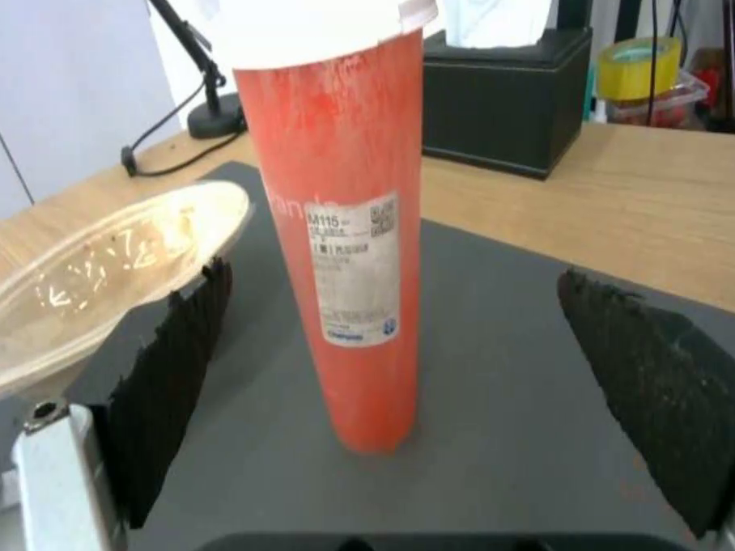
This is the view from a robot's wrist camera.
**Question:** How distant is the surface at <546, 143> from the cup at <354, 253>?
[A] 8.9 centimeters
[B] 33.4 centimeters
[C] 17.3 centimeters
**Answer:** [B] 33.4 centimeters

**Question:** Depth of the surface at <279, 135> from the viewer?
[A] 4.6 centimeters
[B] 2.6 centimeters
[C] 8.2 centimeters
[D] 14.6 centimeters
**Answer:** [D] 14.6 centimeters

**Question:** Tell which is farther away: the cup at <354, 253> or the surface at <99, 231>.
[A] the surface at <99, 231>
[B] the cup at <354, 253>
**Answer:** [A] the surface at <99, 231>

